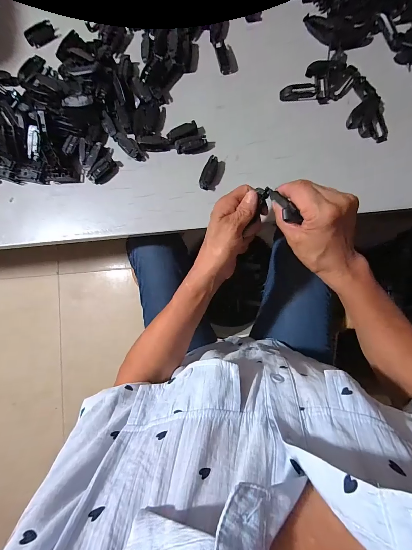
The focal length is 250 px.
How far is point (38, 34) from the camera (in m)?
0.424
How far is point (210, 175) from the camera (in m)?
0.378
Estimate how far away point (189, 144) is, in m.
0.383
